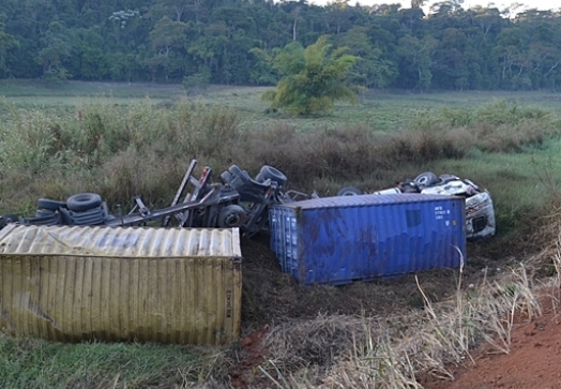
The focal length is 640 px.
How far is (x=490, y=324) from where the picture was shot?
5.98m

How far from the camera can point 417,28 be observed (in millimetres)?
77877

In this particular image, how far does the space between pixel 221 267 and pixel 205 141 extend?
9294mm

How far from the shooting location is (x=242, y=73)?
55.1m

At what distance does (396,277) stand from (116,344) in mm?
5843

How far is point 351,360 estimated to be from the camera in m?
5.81

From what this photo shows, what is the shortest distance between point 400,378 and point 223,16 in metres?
59.0

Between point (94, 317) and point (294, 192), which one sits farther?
point (294, 192)

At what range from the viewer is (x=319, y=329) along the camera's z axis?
8236mm

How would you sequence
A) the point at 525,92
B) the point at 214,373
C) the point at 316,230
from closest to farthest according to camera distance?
the point at 214,373 < the point at 316,230 < the point at 525,92

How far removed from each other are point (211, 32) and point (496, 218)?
45.7 m

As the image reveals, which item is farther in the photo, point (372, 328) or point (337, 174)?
point (337, 174)

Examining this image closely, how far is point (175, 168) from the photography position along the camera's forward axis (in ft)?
49.3

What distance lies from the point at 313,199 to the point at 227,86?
1695 inches

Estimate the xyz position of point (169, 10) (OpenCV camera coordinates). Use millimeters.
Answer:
(-11130, -18494, 63914)

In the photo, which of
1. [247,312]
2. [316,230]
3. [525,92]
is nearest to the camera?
[247,312]

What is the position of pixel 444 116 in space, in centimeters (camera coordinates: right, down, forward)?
(789, -375, 3058)

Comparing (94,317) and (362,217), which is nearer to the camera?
(94,317)

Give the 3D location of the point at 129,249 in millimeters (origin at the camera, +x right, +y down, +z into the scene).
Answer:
(-2071, 747, 8681)

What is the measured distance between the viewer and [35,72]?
4945 cm

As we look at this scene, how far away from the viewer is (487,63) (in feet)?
232

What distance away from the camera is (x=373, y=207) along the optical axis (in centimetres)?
1178

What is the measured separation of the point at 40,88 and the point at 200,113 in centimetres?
3370
